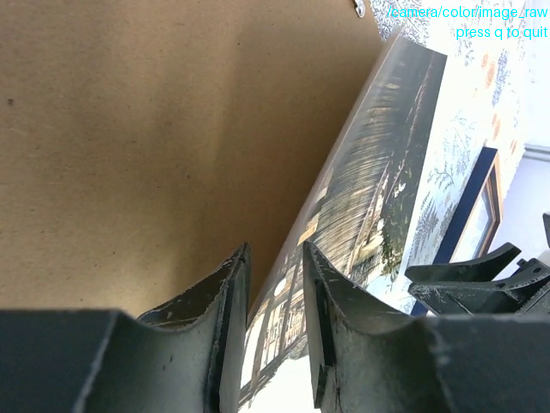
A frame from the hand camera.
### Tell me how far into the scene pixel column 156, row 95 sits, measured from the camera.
Looks like 12.5 cm.

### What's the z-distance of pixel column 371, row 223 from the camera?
28.9 cm or so.

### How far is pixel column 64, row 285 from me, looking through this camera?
Maybe 12.1 cm.

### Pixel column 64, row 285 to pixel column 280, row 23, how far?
Estimated: 14.2 cm.

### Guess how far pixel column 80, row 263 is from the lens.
Its depth is about 12.3 cm.

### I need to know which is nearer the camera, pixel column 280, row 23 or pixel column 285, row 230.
That's pixel column 280, row 23.

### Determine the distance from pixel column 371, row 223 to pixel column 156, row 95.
About 21.4 cm apart.

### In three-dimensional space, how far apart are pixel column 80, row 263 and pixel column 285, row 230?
Roughly 11.3 cm in a straight line.

